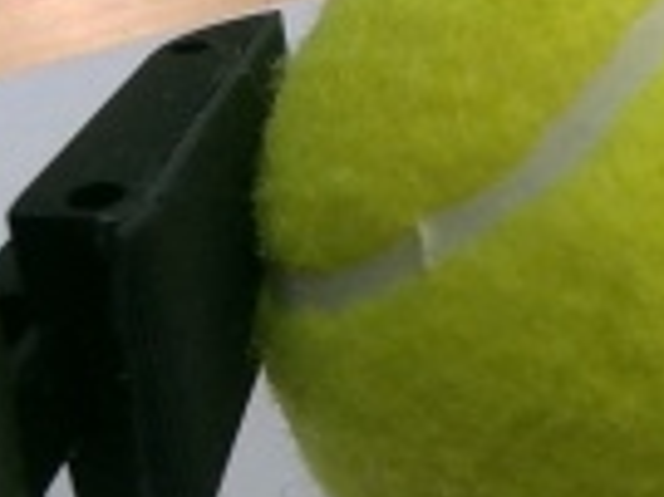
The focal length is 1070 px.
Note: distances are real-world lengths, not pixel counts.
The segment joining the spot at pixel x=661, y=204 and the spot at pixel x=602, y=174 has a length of 0.004 metres.
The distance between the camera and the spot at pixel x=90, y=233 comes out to 0.079 metres.
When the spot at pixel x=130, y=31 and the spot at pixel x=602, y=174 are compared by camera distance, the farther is the spot at pixel x=130, y=31.
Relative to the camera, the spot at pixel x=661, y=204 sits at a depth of 0.067 metres.
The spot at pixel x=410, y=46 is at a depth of 0.081 metres.
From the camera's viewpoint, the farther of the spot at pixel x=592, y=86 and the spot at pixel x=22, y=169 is the spot at pixel x=22, y=169.
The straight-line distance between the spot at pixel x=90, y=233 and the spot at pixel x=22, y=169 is 0.274 metres.
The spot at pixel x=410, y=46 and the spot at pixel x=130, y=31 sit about 0.348 metres from each other.
